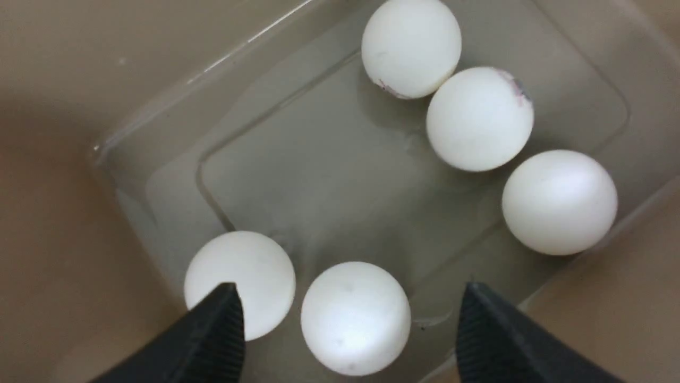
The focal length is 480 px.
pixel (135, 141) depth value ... 20.3 cm
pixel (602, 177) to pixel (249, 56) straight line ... 14.9 cm
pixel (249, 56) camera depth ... 21.1 cm
